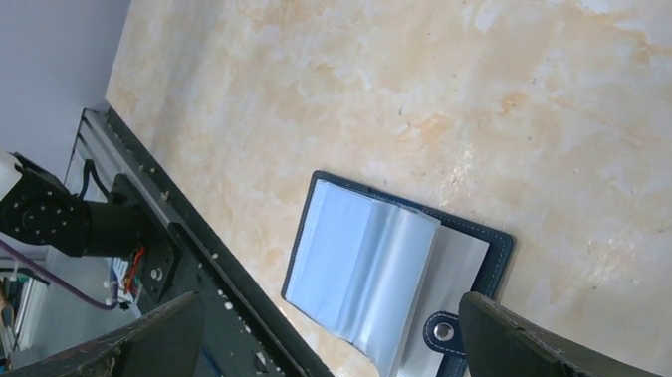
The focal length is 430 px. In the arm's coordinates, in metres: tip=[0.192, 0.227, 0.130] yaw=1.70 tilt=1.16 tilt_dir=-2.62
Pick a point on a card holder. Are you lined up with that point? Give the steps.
Card holder: pixel (440, 322)
Where the gripper would land if lowered vertically: (475, 302)
Error right in the image ≈ -0.005 m
Error up in the image ≈ -0.010 m
Image right, in the arm's axes = (cos(yaw), sin(yaw)) = (cos(1.70), sin(1.70)) = (-0.129, 0.992)
Image up, in the arm's axes = (-sin(yaw), cos(yaw)) = (-0.992, -0.129)
Move = error right × image right + error up × image up = -0.005 × (-0.129, 0.992) + (-0.010) × (-0.992, -0.129) = (0.011, -0.004) m
New position = tip + move = (0.192, 0.227) + (0.011, -0.004) = (0.203, 0.223) m
Distance to move = √(0.011² + (-0.004)²) = 0.012 m
Lined up (within 0.02 m)? 0.012 < 0.02, so yes
